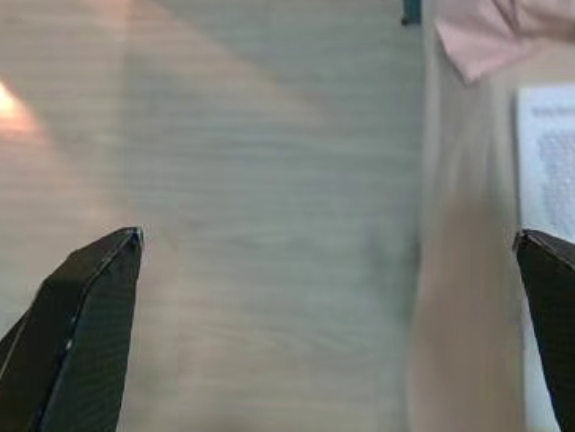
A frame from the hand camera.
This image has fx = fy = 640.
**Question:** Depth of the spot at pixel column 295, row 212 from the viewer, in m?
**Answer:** 0.821 m

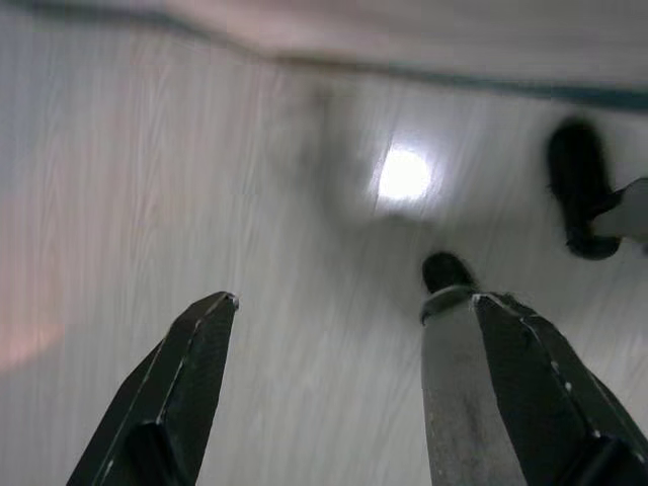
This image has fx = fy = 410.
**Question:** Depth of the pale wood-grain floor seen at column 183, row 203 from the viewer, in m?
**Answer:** 0.631 m

